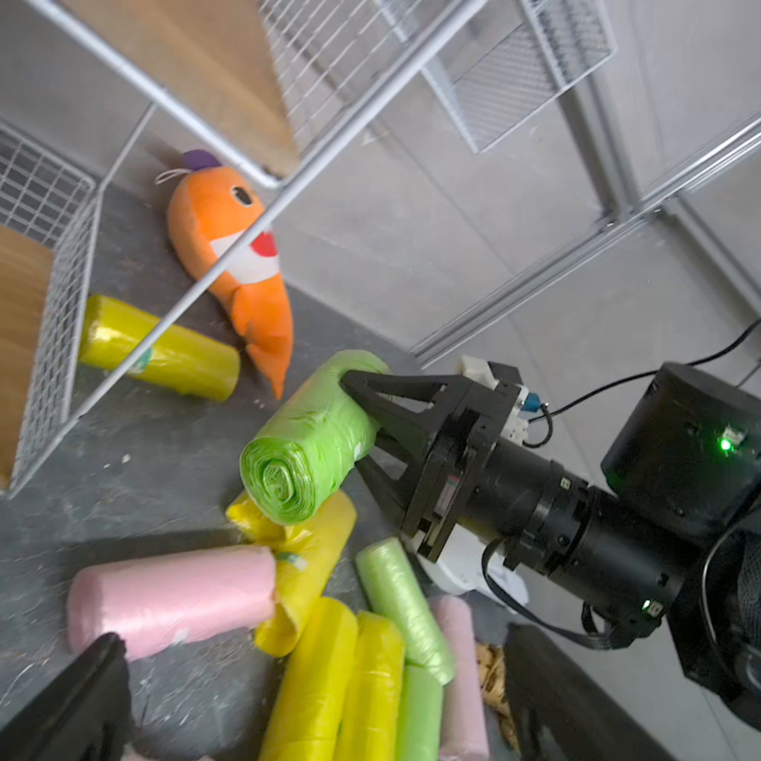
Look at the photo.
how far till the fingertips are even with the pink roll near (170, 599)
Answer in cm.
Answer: 13.4 centimetres from the fingertips.
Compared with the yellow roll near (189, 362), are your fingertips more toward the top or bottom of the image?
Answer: The fingertips are closer to the bottom edge than the yellow roll near (189, 362).
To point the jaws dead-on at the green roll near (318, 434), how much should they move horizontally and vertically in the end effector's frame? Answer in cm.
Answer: Move 0.1 centimetres left and 3.6 centimetres down.
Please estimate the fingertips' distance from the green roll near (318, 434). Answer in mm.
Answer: My estimate: 148 millimetres.
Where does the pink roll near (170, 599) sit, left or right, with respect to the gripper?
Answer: It's left for the pink roll near (170, 599).
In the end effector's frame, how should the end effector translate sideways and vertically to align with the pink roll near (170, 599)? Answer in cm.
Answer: You'd move 8.9 centimetres left and 13.7 centimetres down.
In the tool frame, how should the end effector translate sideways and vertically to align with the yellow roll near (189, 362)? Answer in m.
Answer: Shift 0.108 metres left and 0.062 metres down.
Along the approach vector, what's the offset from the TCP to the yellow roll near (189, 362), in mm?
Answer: Still 296 millimetres.
